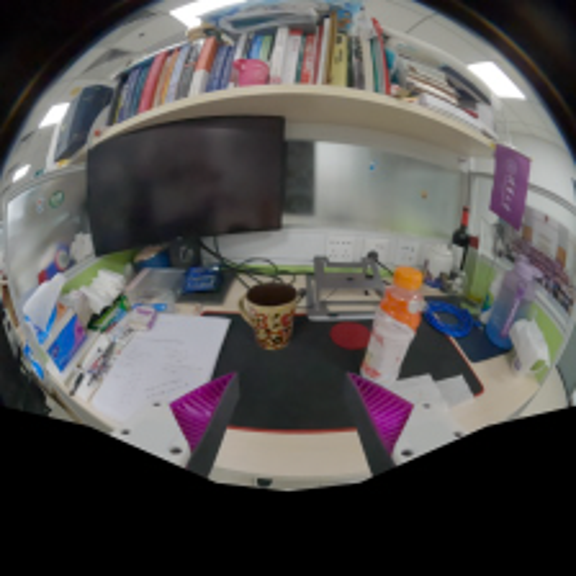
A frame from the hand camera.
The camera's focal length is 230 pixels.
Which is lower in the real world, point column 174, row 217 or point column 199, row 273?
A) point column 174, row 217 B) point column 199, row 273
B
